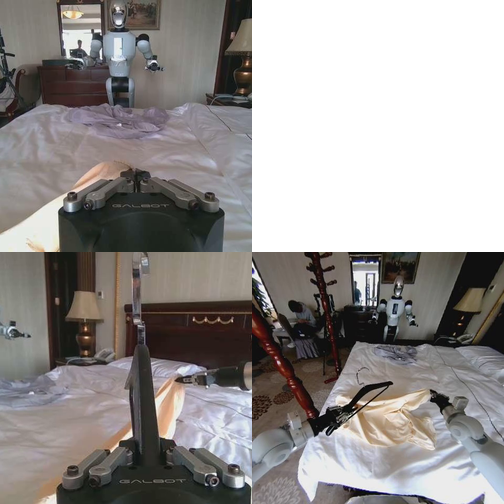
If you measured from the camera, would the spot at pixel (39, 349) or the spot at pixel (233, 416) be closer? From the camera's viewpoint, the closer of the spot at pixel (39, 349) and the spot at pixel (233, 416) is the spot at pixel (233, 416).
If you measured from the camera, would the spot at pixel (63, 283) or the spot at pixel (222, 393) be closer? From the camera's viewpoint, the closer of the spot at pixel (63, 283) and the spot at pixel (222, 393) is the spot at pixel (222, 393).
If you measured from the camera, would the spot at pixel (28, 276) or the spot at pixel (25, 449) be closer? From the camera's viewpoint, the closer of the spot at pixel (28, 276) and the spot at pixel (25, 449) is the spot at pixel (25, 449).
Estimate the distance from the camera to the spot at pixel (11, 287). From the viewpoint of this photo, the spot at pixel (11, 287) is 11.2 ft away.
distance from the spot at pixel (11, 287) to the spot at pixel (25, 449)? The straight-line distance between the spot at pixel (11, 287) and the spot at pixel (25, 449) is 10.8 ft.
